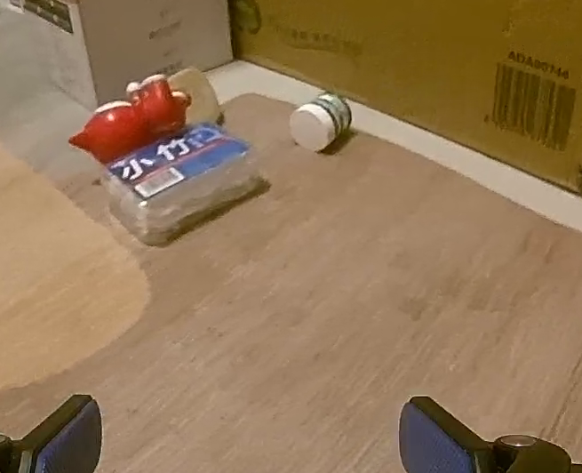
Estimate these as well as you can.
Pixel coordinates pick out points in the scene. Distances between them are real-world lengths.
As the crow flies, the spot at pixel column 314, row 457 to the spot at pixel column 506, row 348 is 10.7cm.
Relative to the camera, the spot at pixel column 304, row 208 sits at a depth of 39.1cm.
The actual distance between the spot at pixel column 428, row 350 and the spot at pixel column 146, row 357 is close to 13.4cm.
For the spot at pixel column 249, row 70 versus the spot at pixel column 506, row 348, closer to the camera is the spot at pixel column 506, row 348.
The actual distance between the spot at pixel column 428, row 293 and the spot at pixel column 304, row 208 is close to 9.6cm.
